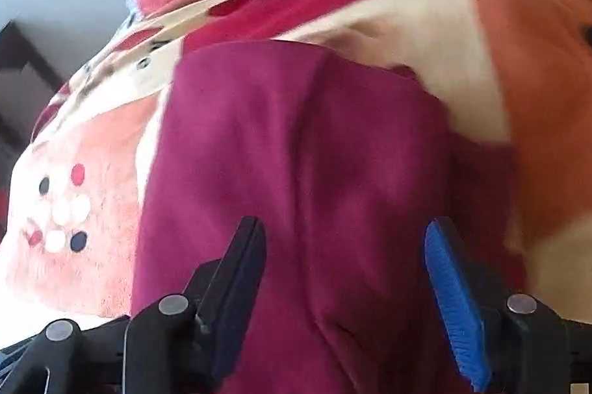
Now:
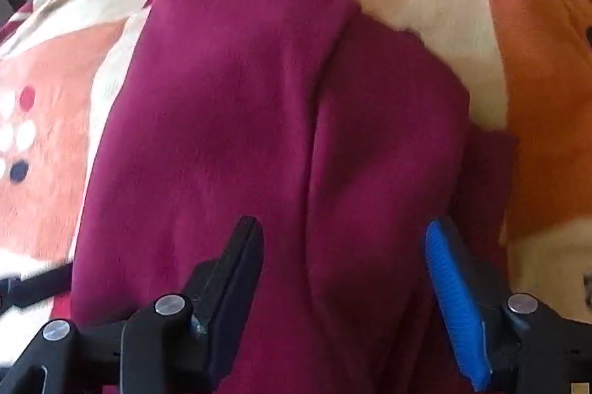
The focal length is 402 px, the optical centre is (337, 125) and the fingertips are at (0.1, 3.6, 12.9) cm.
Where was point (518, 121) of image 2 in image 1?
[518, 133]
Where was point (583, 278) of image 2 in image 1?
out of view
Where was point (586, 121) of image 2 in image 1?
[584, 120]
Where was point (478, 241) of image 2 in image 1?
[483, 250]
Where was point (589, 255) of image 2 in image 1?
out of view
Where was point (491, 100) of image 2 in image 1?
[489, 118]
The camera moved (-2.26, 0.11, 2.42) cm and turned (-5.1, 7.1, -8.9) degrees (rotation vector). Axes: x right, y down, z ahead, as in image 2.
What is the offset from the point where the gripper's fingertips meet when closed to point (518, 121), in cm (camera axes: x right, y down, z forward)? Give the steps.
Same point in image 1: (518, 133)
Lens distortion: large, but it mostly cancels out here
Corrected for the turn = (518, 133) rotated by (5.1, -7.1, 8.9) degrees = (461, 121)
Shift in x = 461 - 518 = -57 px
Pixels from centre = 461 - 337 = 124 px
Depth = (focal length × move right - pixels from centre × move ahead) / shift = (402 × (-2.26) - 124 × 2.42) / (-57) = (-908.52 - 300.08) / (-57) = -1208.6 / (-57) = 21.2 cm
Right of the camera ≈ 10.3 cm
Down from the camera ≈ -0.2 cm
From the fingertips = (right, down, depth) - fingertips = (10.3, -0.2, 21.2) - (0.1, 3.6, 12.9) = (10.2, -3.8, 8.3) cm
Between the fingers? no
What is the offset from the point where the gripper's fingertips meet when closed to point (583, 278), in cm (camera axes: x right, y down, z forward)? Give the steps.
Same point in image 1: out of view, so can't triangulate
Depth ≈ 15.8 cm
Right of the camera ≈ 11.9 cm
Down from the camera ≈ 7.4 cm
From the fingertips = (right, down, depth) - fingertips = (11.9, 7.4, 15.8) - (0.1, 3.6, 12.9) = (11.8, 3.8, 2.9) cm
Between the fingers? no
